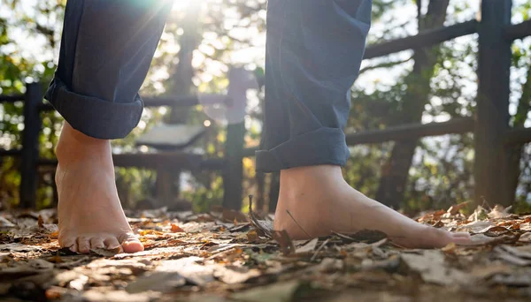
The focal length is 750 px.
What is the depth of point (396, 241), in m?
0.922
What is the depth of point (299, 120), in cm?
98.9
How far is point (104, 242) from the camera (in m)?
1.017
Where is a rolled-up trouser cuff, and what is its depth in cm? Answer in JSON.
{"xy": [95, 112], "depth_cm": 104.5}
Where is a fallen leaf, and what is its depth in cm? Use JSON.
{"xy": [434, 268], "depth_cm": 75.5}
